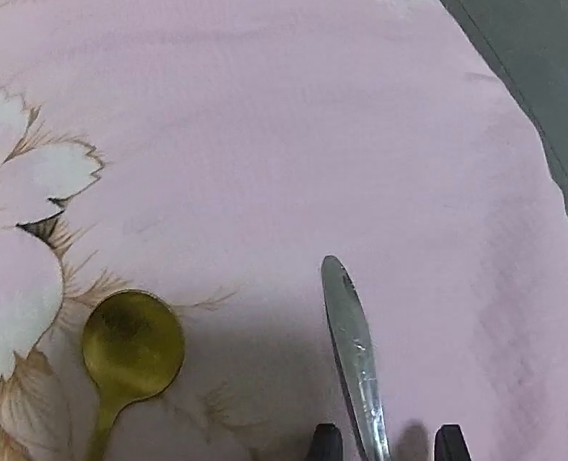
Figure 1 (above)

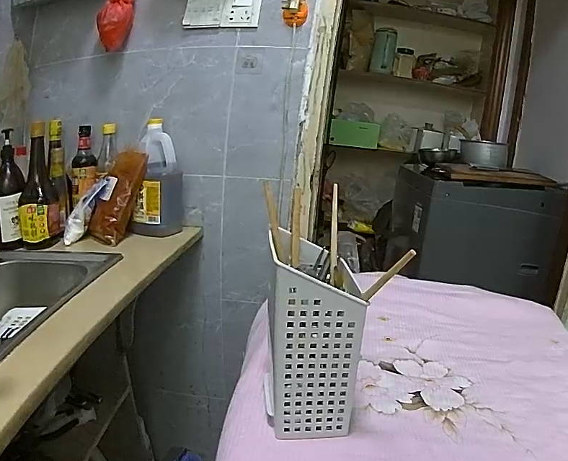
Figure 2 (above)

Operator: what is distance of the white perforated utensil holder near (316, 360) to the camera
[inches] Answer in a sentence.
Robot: The distance from the camera to the white perforated utensil holder near (316, 360) is 13.8 inches.
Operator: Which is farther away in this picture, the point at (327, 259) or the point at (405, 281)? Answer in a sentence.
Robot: Measured from the camera, the farther of the point at (327, 259) and the point at (405, 281) is the point at (405, 281).
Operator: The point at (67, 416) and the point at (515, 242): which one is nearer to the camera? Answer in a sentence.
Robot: Between the point at (67, 416) and the point at (515, 242), the lens is nearest to the point at (67, 416).
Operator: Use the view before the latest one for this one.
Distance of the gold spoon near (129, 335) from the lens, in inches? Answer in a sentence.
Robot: From where the picture was taken, the gold spoon near (129, 335) is about 4.5 inches away.
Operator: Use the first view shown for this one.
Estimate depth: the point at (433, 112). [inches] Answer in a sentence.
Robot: The point at (433, 112) appears at a camera distance of 8.1 inches.
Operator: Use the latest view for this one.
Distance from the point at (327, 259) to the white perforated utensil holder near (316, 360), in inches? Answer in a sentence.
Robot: The straight-line distance between the white perforated utensil holder near (316, 360) and the point at (327, 259) is 4.7 inches.
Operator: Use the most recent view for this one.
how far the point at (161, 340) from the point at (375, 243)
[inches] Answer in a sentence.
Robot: The distance separating the point at (161, 340) and the point at (375, 243) is roughly 46.5 inches.
